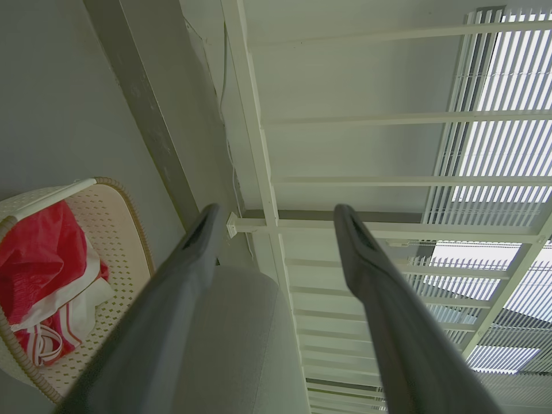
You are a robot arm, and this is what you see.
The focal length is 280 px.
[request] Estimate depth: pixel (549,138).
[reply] 79.5 cm
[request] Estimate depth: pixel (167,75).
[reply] 63.7 cm
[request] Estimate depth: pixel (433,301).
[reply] 120.0 cm
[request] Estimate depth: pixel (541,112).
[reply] 72.6 cm
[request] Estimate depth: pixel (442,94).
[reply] 85.1 cm
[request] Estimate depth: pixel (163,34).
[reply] 61.6 cm
